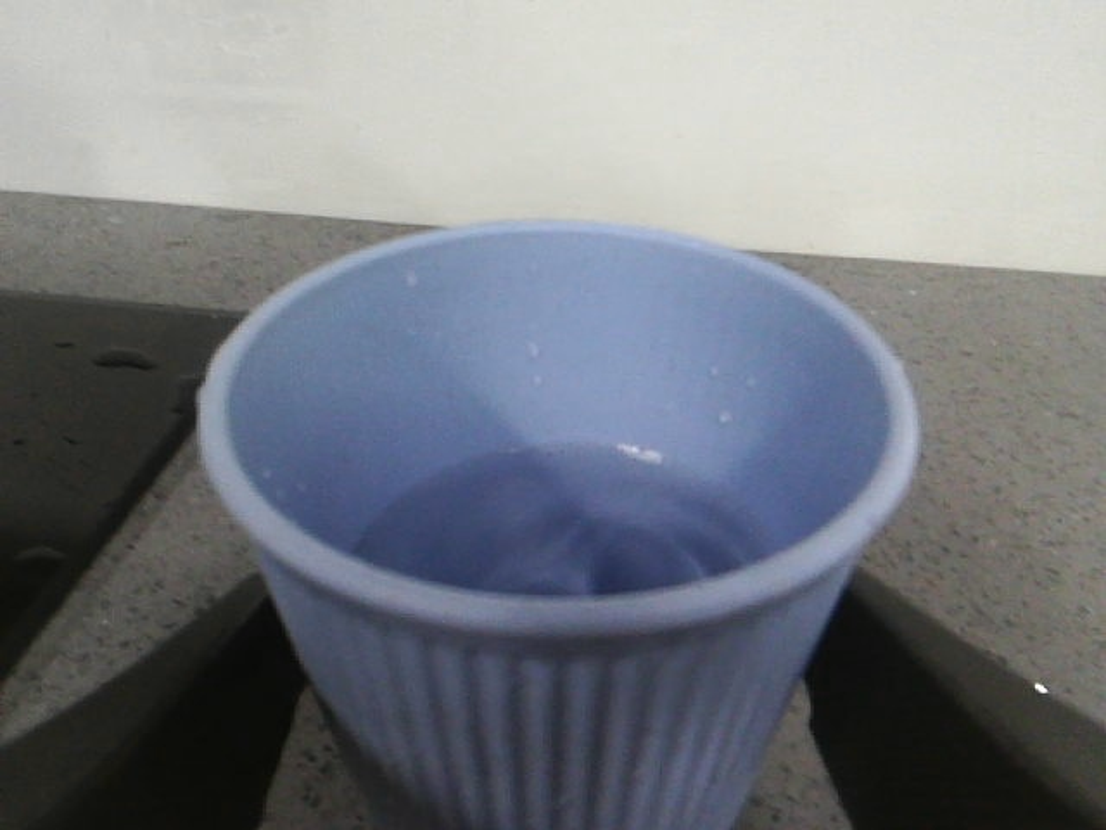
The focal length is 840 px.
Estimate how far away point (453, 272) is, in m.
0.11
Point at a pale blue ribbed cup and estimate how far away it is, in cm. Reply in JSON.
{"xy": [624, 709], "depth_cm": 6.8}
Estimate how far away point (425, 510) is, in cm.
12.3
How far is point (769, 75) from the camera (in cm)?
35.0
